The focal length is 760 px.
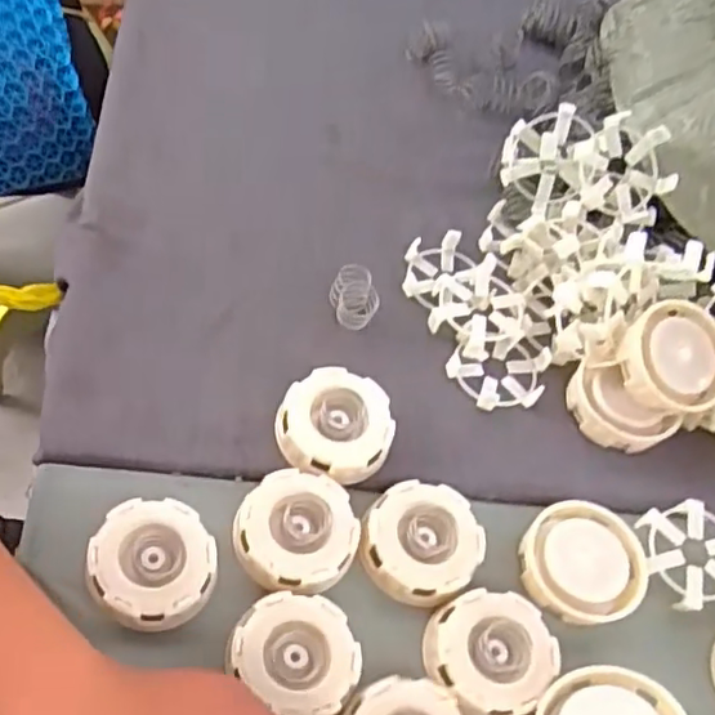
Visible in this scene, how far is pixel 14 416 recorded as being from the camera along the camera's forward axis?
1117 mm

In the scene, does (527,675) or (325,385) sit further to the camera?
(325,385)

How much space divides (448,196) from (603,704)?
32.1 cm

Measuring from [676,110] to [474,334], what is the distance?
17.2 cm

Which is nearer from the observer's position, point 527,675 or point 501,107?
point 527,675

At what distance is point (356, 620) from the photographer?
379 mm

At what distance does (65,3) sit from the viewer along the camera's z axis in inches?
34.00

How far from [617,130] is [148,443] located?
32.0 cm

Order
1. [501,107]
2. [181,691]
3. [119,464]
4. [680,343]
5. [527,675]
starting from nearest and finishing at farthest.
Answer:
[181,691] → [527,675] → [119,464] → [680,343] → [501,107]

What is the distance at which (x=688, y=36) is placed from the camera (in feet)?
1.611

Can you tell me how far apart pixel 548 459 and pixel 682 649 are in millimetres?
121

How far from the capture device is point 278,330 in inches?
17.88

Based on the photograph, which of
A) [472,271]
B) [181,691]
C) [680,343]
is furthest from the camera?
[472,271]

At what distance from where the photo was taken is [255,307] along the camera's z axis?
461 millimetres

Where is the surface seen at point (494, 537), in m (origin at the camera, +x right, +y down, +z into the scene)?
(0.073, 0.099, 0.414)

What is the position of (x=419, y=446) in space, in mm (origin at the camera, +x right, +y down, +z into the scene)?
(34, 51, 430)

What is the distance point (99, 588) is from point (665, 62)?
43.9 centimetres

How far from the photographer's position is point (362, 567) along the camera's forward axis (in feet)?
1.278

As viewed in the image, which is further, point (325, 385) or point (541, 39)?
point (541, 39)

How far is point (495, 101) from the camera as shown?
58.2 centimetres

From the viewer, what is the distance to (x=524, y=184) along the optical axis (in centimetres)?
52.1

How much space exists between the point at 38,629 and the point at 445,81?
1.539 feet

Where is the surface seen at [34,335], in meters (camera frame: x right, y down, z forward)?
(-0.461, -0.031, 1.062)
